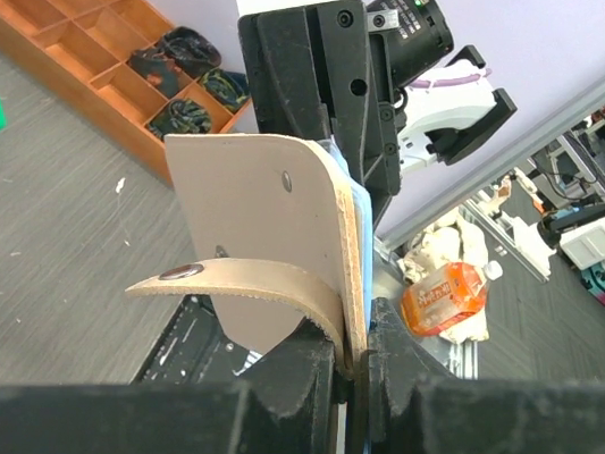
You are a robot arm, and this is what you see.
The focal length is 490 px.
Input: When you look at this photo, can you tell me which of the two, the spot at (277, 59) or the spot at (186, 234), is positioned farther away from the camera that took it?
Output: the spot at (186, 234)
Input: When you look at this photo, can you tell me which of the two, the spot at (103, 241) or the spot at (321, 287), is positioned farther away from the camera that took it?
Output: the spot at (103, 241)
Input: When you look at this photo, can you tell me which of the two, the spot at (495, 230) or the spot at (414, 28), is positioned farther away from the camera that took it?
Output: the spot at (495, 230)
